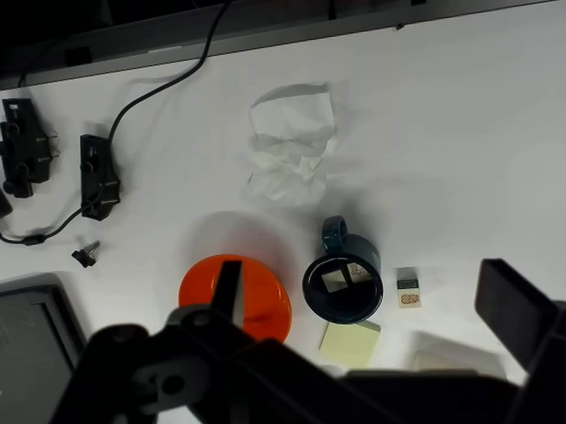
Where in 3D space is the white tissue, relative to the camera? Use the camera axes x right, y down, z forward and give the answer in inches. (0.7, -5.0, 22.3)
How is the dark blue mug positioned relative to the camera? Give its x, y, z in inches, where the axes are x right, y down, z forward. (3.3, 3.3, 23.6)
